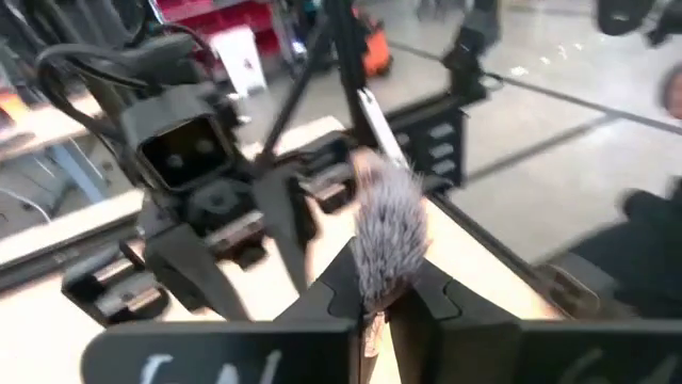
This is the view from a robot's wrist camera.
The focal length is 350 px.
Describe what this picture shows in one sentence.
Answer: A black gripper in the foreground holds a fuzzy grey object above a pale tabletop, with another black robot gripper to the left and a blurry workshop behind.
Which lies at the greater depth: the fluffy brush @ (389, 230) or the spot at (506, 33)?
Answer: The spot at (506, 33) is the farther one.
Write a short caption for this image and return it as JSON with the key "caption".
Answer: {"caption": "A fuzzy grey item held in a robot gripper over a light-coloured table"}
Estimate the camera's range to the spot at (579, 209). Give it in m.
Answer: It's 1.51 metres away.
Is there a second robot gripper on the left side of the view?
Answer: Yes, a black robot gripper is visible on the left.
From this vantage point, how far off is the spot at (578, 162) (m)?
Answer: Approximately 1.76 metres.
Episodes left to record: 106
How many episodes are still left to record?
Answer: There are 106 episodes left to record.
